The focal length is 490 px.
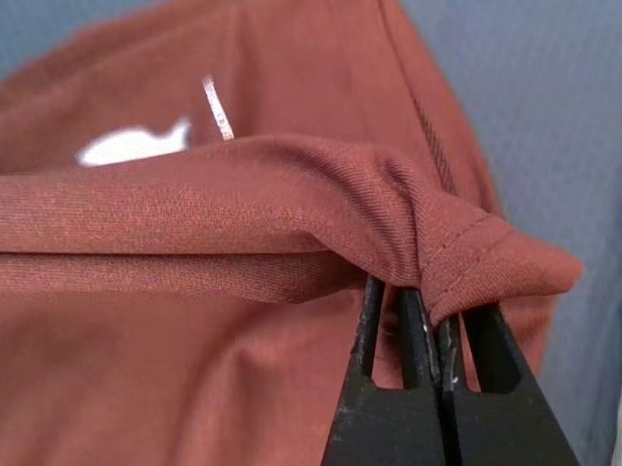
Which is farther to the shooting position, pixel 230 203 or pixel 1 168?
pixel 1 168

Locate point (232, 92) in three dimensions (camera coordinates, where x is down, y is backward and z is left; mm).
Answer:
(-61, -218, 33)

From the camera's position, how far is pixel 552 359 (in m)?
0.181

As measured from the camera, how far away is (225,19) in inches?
8.99

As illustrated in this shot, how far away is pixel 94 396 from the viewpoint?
0.201 m

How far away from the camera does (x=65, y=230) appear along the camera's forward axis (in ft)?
0.591

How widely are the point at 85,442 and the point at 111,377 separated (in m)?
0.026

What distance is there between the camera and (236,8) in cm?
23.0

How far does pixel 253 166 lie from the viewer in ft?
0.590

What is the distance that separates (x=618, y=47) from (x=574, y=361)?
0.140 m

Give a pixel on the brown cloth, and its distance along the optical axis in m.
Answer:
(127, 144), 0.227 m

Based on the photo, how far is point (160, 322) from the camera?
20.1cm

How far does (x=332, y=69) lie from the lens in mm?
218

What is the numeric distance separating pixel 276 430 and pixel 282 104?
0.441ft

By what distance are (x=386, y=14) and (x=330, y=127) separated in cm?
6.4

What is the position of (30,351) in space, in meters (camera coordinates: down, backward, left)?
(0.047, -0.208, 0.110)
